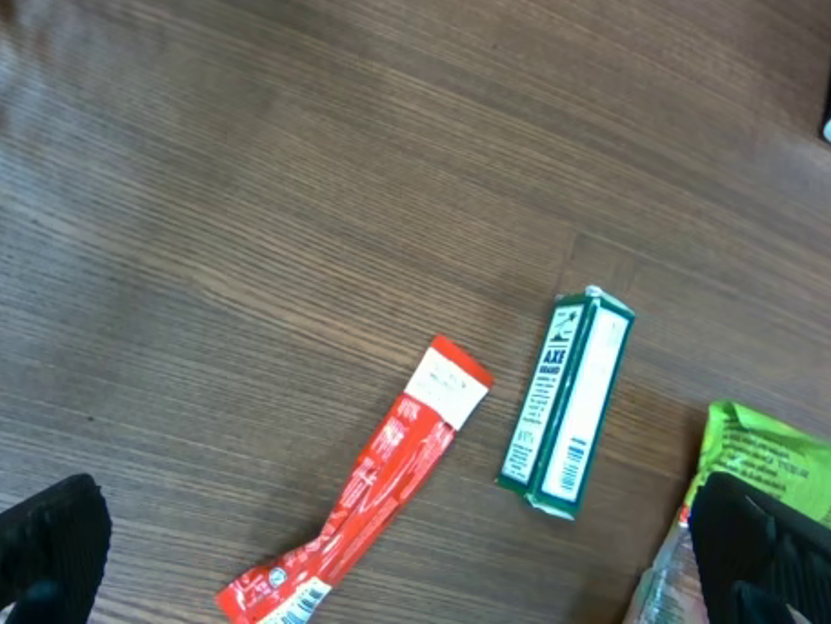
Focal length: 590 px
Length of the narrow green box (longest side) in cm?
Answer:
Roughly 9.8 cm at its longest.
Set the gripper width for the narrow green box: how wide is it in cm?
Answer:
That'd be about 3.5 cm.
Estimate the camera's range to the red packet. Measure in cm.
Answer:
It's about 23.8 cm away.
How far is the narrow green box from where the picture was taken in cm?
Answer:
That's 25.2 cm.
